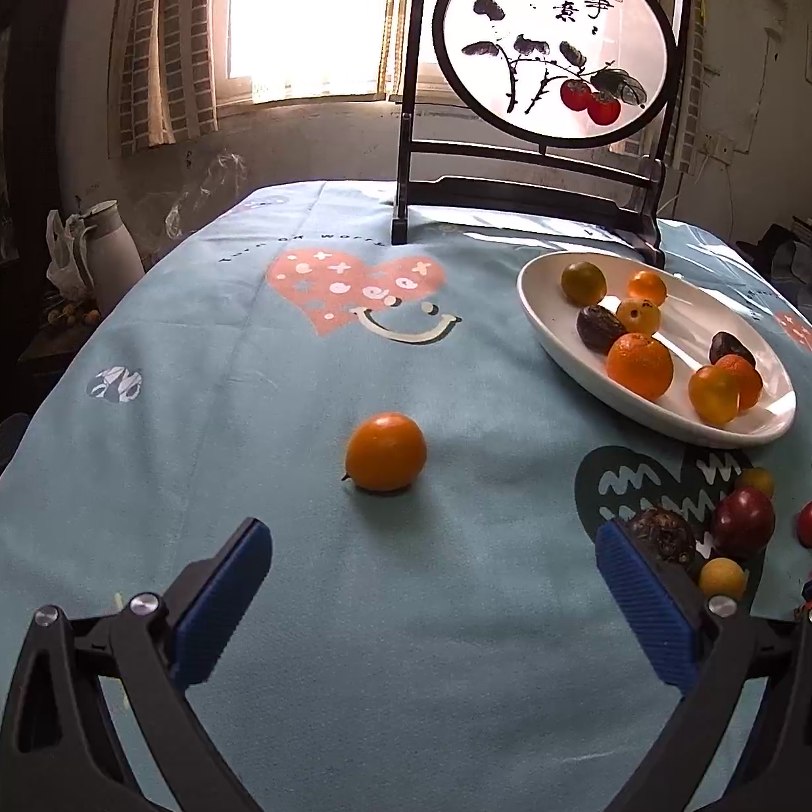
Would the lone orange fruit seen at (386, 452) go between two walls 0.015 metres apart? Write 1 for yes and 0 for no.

0

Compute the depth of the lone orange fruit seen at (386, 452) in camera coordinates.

0.179 metres

